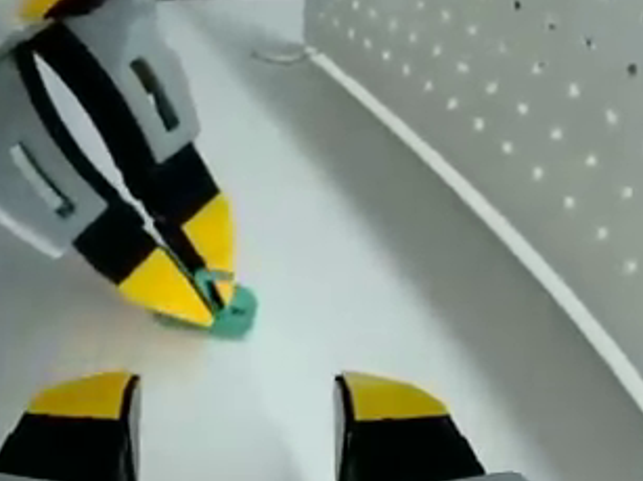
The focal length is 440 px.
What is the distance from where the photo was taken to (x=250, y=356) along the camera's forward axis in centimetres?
17.8

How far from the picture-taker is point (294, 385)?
172 mm

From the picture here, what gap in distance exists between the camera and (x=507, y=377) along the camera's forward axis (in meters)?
0.190

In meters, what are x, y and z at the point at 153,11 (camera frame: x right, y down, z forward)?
(-0.052, -0.073, 0.121)

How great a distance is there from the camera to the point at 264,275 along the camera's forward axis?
0.211m

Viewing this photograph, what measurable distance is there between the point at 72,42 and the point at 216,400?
13.8 centimetres

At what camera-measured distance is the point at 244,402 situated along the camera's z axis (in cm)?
16.3

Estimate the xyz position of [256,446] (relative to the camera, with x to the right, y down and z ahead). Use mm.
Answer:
(-21, 77, 151)

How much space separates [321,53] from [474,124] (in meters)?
0.197

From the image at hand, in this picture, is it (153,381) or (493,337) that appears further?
(493,337)

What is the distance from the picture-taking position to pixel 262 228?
232 millimetres

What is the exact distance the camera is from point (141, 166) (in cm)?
13.9

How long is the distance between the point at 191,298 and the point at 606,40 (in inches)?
8.57

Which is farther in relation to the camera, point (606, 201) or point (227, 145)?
point (227, 145)

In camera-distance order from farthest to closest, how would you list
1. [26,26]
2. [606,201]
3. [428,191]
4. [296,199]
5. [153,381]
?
[428,191], [296,199], [606,201], [153,381], [26,26]

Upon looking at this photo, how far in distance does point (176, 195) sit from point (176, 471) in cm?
10.0

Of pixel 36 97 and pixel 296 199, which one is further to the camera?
pixel 296 199

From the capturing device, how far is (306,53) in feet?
1.360

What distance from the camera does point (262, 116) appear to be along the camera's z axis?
0.317 meters

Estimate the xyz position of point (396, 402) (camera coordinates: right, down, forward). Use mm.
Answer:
(18, 37, 96)

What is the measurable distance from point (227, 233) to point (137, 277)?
0.039m

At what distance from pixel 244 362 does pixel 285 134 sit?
7.02 inches

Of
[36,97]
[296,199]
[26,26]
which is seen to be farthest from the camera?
[296,199]
